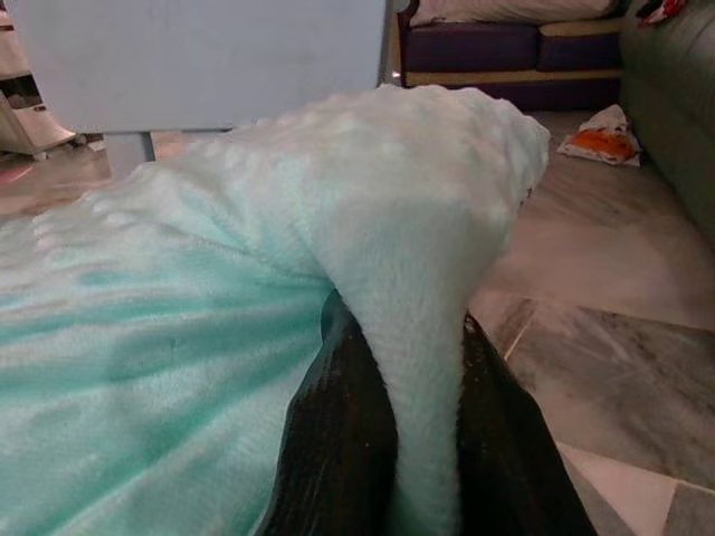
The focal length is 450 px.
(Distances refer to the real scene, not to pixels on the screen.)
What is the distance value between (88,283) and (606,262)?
0.977 metres

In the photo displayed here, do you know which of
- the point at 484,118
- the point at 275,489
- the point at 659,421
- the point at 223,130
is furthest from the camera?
the point at 659,421

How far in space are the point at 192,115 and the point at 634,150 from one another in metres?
1.248

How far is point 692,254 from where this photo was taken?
907 millimetres

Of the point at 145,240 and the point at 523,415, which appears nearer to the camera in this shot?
the point at 523,415

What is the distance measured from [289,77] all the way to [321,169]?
0.302 meters

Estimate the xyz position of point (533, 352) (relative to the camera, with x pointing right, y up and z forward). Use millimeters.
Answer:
(287, -143, 768)

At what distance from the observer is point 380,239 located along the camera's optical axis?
0.071 metres

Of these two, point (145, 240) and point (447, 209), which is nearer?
point (447, 209)

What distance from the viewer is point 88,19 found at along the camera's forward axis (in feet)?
1.265

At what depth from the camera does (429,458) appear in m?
0.060

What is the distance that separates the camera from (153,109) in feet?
1.330

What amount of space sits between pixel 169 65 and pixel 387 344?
1.334 feet

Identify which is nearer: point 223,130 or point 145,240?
point 145,240

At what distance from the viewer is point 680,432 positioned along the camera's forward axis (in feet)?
2.060

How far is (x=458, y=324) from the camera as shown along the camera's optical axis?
66 mm

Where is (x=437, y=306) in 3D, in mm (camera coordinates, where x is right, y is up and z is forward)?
(11, -6, 65)

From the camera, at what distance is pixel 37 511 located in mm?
82

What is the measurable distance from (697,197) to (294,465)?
42.23 inches

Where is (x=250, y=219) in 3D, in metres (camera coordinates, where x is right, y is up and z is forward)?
(-0.026, 0.011, 0.106)

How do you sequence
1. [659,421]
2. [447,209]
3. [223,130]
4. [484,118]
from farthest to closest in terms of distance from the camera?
[659,421]
[223,130]
[484,118]
[447,209]

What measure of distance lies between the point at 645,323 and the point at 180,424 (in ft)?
2.891

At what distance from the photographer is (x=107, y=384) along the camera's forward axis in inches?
3.77
